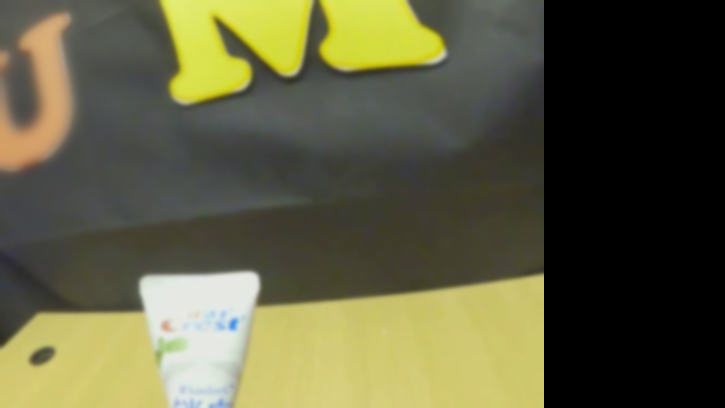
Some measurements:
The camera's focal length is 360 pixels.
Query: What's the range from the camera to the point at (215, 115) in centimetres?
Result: 47.5 centimeters
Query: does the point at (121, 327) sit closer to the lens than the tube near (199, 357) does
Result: Nope
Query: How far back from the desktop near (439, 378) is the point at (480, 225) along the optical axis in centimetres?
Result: 10.6 centimeters
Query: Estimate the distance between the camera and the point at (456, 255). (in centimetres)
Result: 46.5 centimeters
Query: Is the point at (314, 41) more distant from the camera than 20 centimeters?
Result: Yep
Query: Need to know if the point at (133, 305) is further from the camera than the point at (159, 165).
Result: Yep
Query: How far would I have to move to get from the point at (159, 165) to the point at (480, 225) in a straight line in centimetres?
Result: 47.8 centimeters
